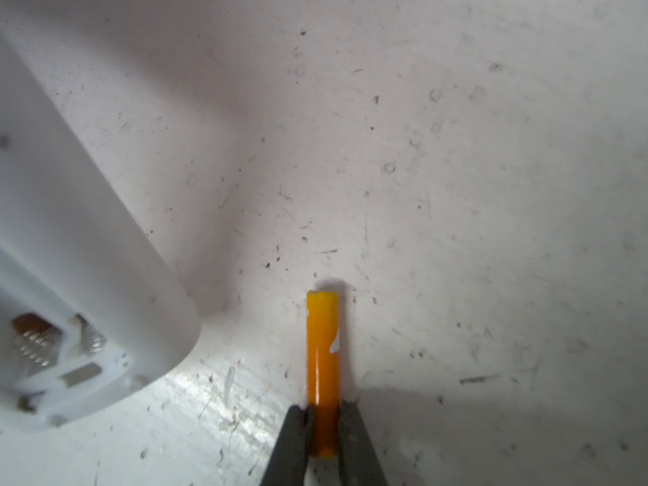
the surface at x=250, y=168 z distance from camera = 4.5 inches.
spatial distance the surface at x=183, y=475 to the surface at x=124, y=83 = 5.4 inches.
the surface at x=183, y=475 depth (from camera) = 4.0 inches.
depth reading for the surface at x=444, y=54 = 4.4 inches.
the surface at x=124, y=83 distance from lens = 5.0 inches.
